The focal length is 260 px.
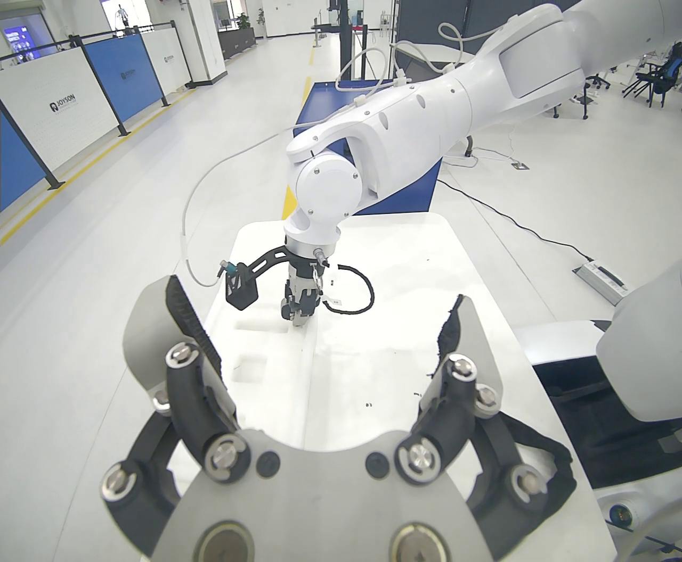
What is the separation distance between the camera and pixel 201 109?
12.376ft

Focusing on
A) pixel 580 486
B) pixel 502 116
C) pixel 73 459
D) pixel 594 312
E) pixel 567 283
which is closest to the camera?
pixel 502 116

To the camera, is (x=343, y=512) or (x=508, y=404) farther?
(x=508, y=404)

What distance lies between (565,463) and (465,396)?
1.360 feet

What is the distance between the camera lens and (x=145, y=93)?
144.48 inches

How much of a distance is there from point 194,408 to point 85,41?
505.6cm

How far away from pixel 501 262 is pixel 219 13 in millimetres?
7688

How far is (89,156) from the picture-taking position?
2907 mm

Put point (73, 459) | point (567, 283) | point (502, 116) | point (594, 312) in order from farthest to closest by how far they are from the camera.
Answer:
point (567, 283) > point (594, 312) > point (73, 459) > point (502, 116)

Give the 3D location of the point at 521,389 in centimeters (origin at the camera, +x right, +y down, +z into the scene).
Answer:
(31.9, 16.9, 39.9)

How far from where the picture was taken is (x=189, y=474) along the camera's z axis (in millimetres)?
321

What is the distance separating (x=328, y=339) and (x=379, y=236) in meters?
0.339

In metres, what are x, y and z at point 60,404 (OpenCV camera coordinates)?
(-1.173, 0.521, 1.028)

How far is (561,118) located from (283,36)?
617.2 cm

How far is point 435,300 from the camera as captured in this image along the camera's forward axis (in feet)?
1.748

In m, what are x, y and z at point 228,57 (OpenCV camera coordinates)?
(-2.239, -5.252, 5.526)

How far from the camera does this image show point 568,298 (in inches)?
49.98

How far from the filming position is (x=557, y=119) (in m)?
2.998

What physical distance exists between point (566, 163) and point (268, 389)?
128.20 inches

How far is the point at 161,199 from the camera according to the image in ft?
6.863

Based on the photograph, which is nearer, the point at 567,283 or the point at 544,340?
the point at 544,340

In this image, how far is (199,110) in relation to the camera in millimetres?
3714
